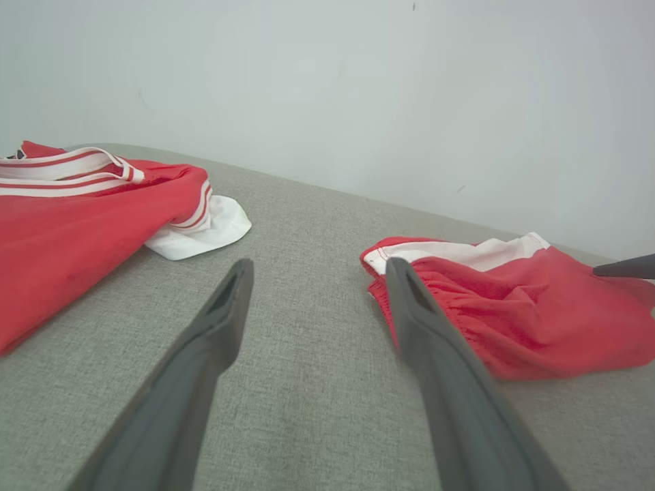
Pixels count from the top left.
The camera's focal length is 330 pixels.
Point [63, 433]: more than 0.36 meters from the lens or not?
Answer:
No.
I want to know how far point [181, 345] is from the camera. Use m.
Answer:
0.070
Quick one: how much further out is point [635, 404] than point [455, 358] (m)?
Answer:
0.170
